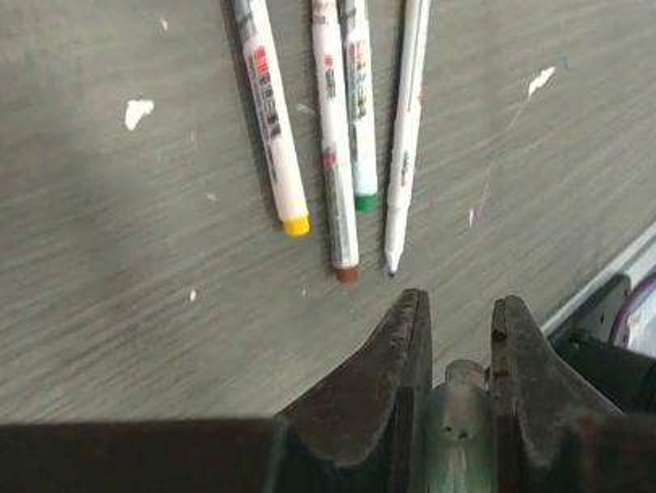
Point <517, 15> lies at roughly 33.8 cm from the camera.
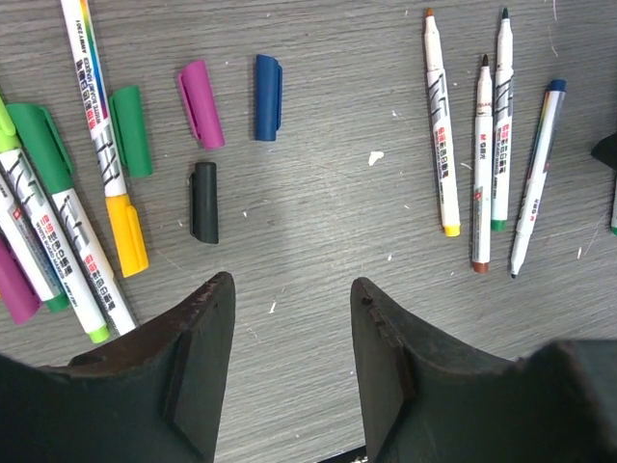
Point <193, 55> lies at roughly 20.4 cm from the camera.
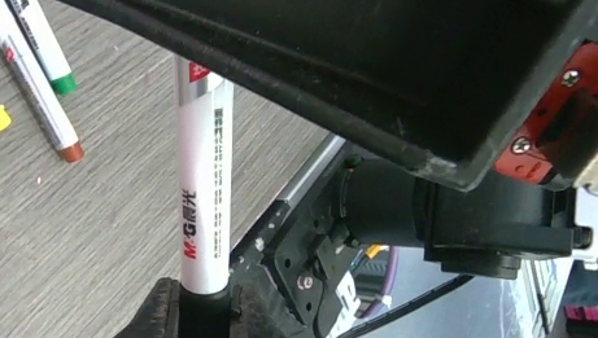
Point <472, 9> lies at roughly 7.4 cm from the camera.
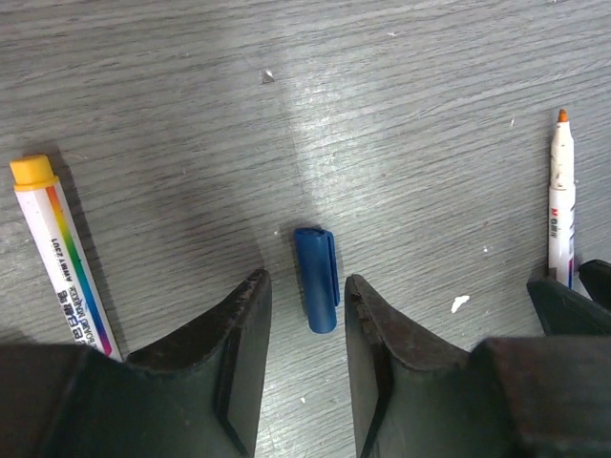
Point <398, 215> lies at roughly 16.1 cm from the camera.
